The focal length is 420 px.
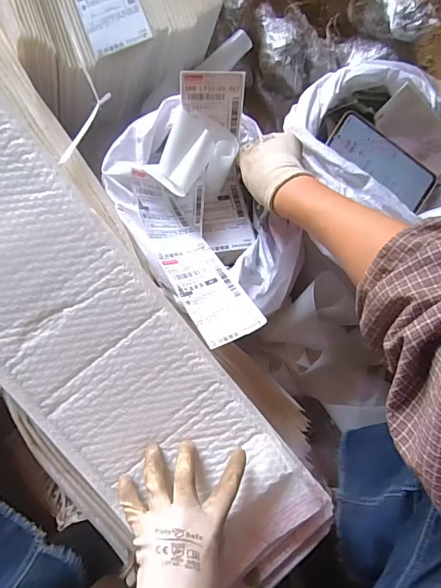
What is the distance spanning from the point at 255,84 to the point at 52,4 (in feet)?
1.026

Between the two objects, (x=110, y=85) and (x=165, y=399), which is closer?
(x=165, y=399)

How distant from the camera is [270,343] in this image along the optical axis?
603 millimetres

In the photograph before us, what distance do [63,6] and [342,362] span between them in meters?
0.587

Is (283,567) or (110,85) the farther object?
(110,85)

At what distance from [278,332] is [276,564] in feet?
0.913

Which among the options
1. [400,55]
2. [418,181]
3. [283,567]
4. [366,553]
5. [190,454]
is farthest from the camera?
[400,55]

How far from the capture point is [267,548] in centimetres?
45.2

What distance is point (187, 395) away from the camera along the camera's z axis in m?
0.444

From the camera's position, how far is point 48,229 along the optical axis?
424 mm

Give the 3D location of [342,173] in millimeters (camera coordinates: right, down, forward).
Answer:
(151, -149, 520)

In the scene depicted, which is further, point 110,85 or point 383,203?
point 110,85

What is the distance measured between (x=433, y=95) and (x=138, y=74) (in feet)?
1.327

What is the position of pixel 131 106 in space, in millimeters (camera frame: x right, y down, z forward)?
(-135, -285, 652)

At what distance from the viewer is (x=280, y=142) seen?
49.5 cm

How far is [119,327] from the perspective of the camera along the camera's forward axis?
43.6cm

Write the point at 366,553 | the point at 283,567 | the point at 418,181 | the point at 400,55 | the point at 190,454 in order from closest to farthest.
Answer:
the point at 190,454, the point at 283,567, the point at 366,553, the point at 418,181, the point at 400,55

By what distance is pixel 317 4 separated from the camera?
28.17 inches

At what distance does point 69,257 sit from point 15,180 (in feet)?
0.293

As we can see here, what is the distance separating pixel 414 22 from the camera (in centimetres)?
59.8

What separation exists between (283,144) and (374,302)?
0.789 ft

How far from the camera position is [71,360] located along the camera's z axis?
43.0 centimetres

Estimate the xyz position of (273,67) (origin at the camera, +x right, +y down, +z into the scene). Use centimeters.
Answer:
(8.0, -34.0, 63.4)
